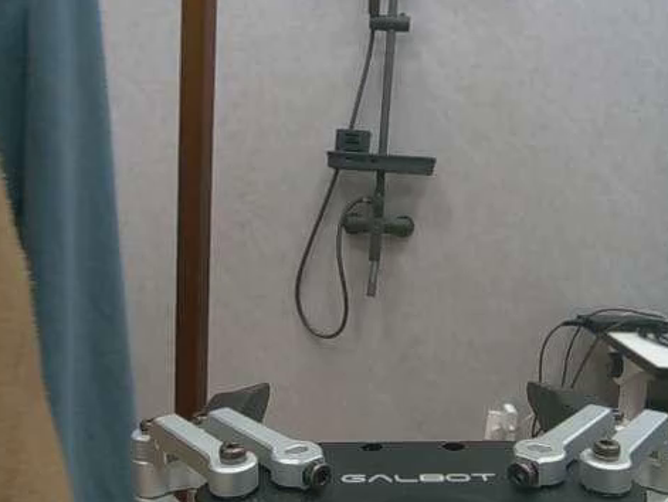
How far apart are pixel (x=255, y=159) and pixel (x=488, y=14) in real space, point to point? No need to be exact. About 0.7 m.
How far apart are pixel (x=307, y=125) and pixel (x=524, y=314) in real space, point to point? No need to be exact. About 0.8 m.
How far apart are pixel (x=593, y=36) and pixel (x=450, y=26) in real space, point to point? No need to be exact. About 0.4 m.
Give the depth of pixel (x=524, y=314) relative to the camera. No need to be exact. About 1.5 m.
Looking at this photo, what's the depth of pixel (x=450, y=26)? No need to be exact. About 1.5 m.
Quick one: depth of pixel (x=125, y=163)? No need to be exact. About 1.6 m.
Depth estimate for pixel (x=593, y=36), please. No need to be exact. About 1.5 m.
